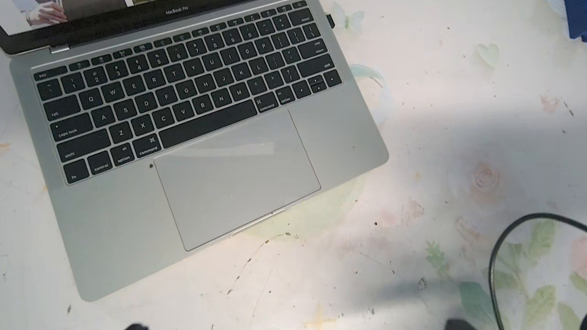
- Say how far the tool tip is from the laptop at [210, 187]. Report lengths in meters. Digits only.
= 0.211
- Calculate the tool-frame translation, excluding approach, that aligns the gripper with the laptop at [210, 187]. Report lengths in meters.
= left by 0.082, down by 0.070
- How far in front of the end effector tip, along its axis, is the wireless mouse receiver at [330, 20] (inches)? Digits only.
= 12.6
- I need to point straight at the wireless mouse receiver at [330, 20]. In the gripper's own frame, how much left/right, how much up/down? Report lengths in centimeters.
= right by 3.7, up by 5.5
